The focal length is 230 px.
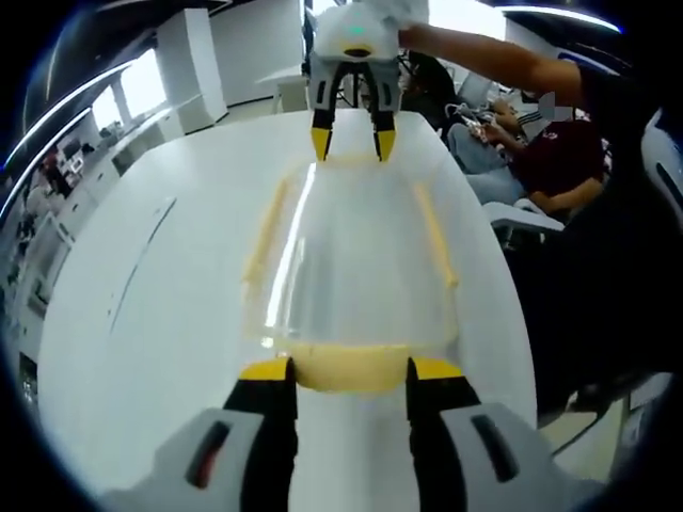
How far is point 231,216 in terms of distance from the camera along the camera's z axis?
31.3cm

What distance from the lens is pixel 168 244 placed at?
28.6 centimetres

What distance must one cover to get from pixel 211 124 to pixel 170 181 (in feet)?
12.69

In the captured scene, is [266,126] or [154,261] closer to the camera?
[154,261]

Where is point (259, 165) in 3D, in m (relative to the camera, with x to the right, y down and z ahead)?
(-0.171, -0.178, 0.401)

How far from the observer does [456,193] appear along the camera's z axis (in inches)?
12.89

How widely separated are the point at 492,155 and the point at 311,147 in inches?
33.90

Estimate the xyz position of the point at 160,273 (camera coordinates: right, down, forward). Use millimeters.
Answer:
(-277, 28, 252)

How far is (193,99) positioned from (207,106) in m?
0.37

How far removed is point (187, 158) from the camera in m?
0.49

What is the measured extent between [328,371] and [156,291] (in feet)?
0.96

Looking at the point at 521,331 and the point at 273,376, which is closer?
the point at 273,376

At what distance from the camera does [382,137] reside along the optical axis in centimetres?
22.2

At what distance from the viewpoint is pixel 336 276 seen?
0.679 feet

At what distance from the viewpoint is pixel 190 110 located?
8.609 ft

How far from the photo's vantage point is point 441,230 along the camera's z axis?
0.913 ft

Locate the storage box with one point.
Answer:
(352,251)

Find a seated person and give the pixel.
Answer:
(534, 155)

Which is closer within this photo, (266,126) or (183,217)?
(183,217)
